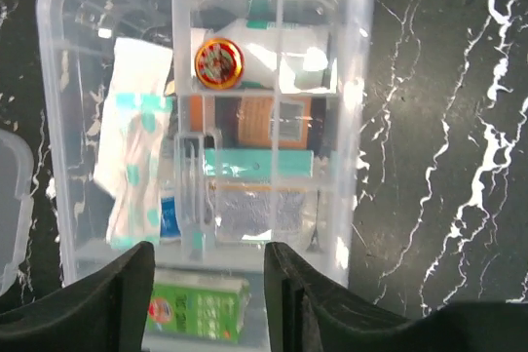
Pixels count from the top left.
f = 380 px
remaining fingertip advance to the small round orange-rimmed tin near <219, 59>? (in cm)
9.9
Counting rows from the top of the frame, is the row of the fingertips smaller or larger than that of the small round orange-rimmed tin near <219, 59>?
larger
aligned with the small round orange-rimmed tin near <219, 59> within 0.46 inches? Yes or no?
no
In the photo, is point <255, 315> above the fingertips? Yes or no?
no
